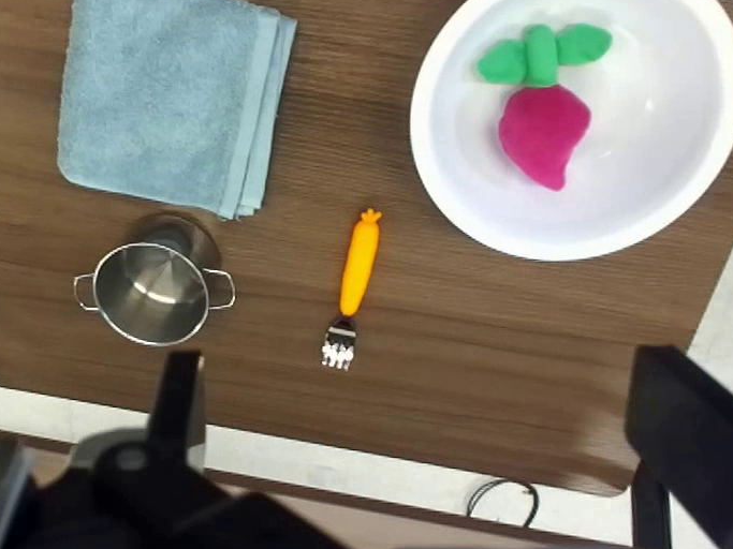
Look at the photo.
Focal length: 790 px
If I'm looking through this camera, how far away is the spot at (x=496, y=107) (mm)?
588 millimeters.
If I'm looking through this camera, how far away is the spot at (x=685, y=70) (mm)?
542 millimeters.
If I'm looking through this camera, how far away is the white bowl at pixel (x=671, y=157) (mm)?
563 millimeters.
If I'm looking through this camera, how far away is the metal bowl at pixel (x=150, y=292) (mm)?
676 millimeters.
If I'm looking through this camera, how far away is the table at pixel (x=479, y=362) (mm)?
712 millimeters.
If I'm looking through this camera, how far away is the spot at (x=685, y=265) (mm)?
656 millimeters.
